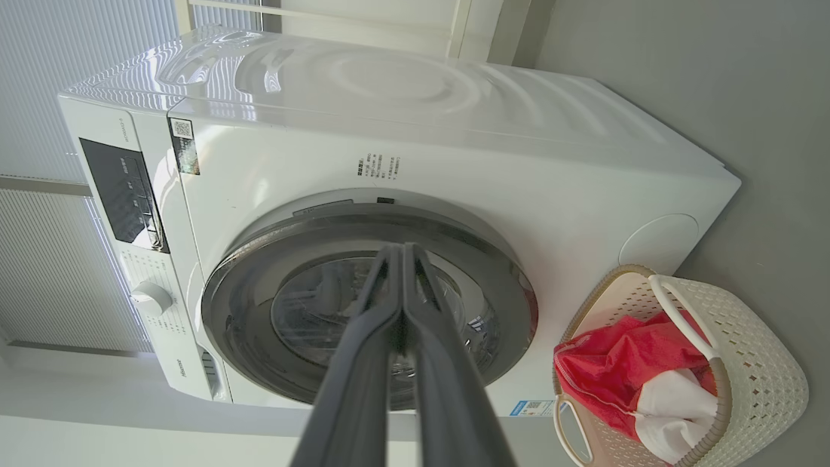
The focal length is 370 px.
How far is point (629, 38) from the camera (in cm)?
70.9
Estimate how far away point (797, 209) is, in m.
0.402
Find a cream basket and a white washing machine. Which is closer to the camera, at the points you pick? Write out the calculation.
Cream basket: at (761, 379), depth ≈ 33.9 cm
White washing machine: at (285, 151), depth ≈ 40.9 cm
Depths: 33.9 < 40.9
Answer: cream basket
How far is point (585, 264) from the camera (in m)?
0.512
